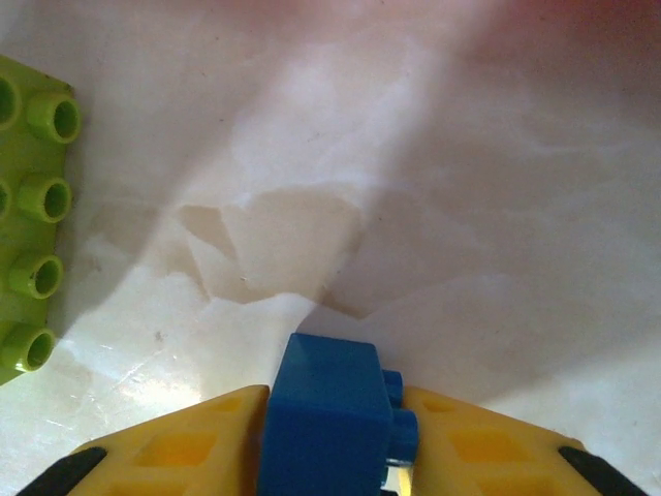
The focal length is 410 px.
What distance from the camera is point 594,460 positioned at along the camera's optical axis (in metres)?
0.061

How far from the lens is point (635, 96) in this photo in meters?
0.084

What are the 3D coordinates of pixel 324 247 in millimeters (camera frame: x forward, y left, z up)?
(89, 1, 1)

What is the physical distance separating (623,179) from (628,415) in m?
0.054

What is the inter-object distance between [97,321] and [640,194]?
124 mm

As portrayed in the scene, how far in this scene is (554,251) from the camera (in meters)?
0.088

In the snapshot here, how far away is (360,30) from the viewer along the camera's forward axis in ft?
0.273

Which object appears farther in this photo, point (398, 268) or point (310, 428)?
point (398, 268)

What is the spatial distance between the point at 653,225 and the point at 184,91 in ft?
0.344

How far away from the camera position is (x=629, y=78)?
8.3 centimetres

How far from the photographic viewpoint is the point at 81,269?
0.297 ft

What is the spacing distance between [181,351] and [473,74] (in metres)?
0.088

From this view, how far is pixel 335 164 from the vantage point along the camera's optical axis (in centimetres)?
8.7

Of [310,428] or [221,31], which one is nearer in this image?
[310,428]

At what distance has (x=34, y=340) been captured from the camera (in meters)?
0.082

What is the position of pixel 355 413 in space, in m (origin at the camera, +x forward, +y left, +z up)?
(0.063, -0.004, -0.025)
